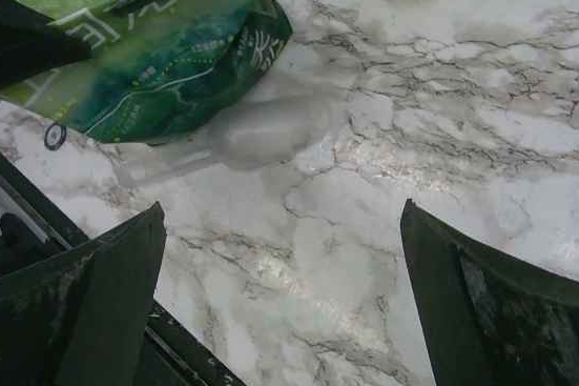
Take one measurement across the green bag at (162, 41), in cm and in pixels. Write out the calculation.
Physical span ≈ 22.1 cm
Endpoints: (8, 100), (272, 0)
Apparent span = sqrt((272 - 8)^2 + (100 - 0)^2) = 282 px
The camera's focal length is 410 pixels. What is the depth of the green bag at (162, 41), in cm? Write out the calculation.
Depth = focal length * physical span / apparent span = 410 * 22.1 / 282 = 32.1 cm
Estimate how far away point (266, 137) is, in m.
0.397
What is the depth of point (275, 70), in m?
0.410
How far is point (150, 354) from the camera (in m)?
0.399
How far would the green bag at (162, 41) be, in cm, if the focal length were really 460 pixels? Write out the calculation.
Depth = focal length * physical span / apparent span = 460 * 22.1 / 282 = 36.0 cm
